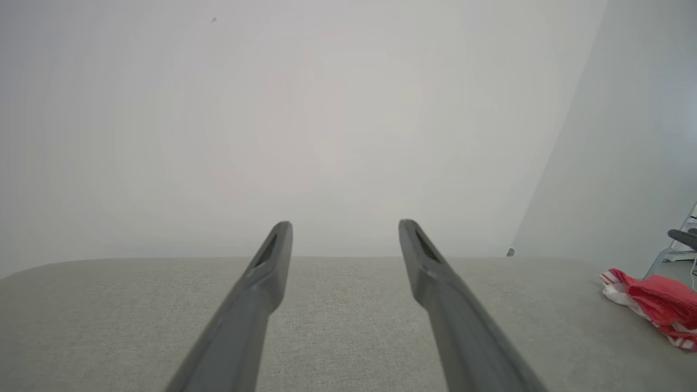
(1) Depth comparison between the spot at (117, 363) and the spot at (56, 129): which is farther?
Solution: spot at (56, 129)
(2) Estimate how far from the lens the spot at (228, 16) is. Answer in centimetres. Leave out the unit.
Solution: 36.8
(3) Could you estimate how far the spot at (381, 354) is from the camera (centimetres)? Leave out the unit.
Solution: 25.7
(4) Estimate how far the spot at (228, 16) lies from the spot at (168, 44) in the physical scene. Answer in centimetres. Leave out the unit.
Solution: 9.6
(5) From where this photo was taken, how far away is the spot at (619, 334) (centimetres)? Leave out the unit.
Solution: 31.7
